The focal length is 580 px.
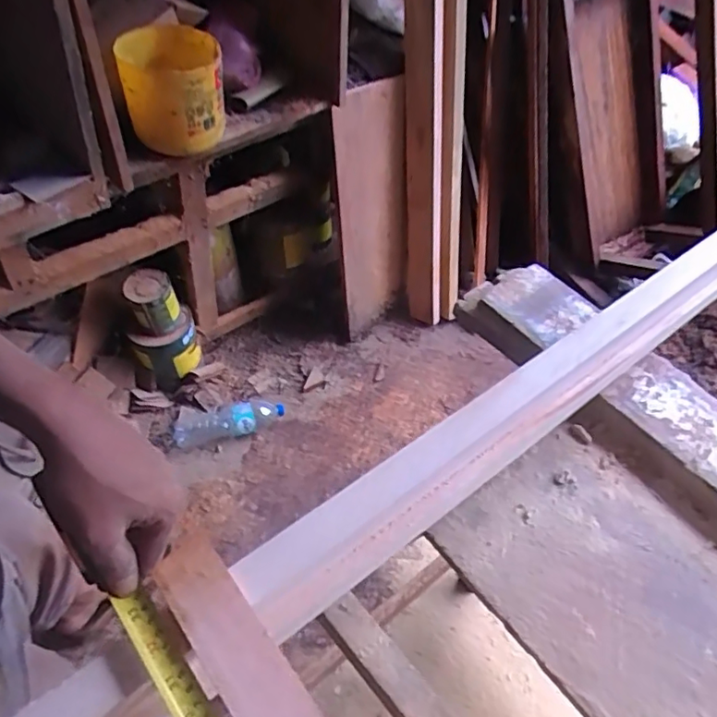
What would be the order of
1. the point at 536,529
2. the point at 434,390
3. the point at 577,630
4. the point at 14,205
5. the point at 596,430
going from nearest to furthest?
the point at 577,630 → the point at 536,529 → the point at 596,430 → the point at 14,205 → the point at 434,390

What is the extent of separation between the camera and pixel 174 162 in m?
1.02

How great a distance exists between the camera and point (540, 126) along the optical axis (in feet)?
5.00

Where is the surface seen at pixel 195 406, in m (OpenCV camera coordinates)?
(-0.449, 0.131, 1.598)

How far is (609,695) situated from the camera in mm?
498

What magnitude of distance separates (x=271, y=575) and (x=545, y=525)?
0.962ft

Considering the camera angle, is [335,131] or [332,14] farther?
[335,131]

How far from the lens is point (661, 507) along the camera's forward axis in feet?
2.03

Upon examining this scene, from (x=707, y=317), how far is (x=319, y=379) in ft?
4.29

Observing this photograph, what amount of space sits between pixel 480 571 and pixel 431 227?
1276 mm

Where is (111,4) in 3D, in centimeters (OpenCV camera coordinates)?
(-45.7, -65.5, 107.2)

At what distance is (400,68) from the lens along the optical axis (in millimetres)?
1482

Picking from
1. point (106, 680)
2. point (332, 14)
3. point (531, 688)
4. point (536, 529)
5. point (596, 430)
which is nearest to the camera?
point (106, 680)

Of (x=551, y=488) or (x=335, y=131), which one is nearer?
(x=551, y=488)

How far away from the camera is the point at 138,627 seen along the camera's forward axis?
0.38 metres

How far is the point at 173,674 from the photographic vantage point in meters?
0.36

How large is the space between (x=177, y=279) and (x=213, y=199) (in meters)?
0.22

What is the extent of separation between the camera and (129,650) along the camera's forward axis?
1.214 feet

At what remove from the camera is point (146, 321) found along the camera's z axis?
1.46m

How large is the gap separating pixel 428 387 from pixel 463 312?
94.6 centimetres

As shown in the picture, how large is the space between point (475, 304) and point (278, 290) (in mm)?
1096

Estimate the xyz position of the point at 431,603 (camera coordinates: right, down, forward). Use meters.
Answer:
(0.168, 0.561, 1.327)

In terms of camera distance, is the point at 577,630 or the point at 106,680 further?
the point at 577,630
